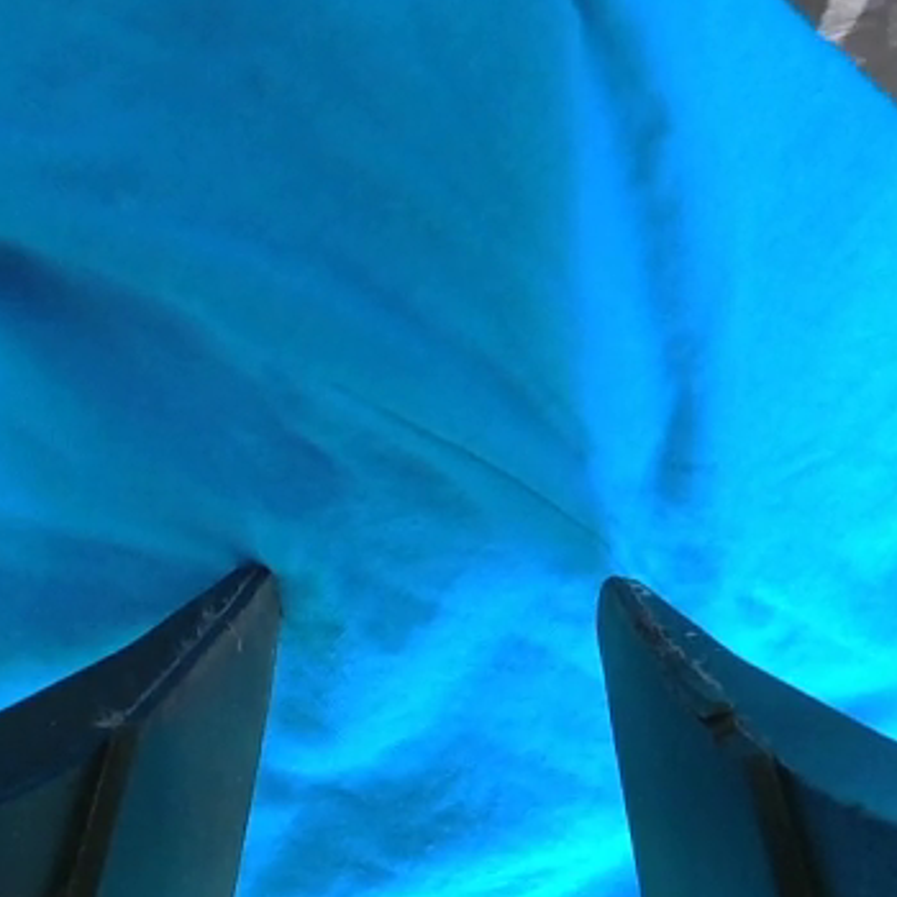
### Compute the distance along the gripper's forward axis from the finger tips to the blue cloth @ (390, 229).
Roughly 1.0 inches

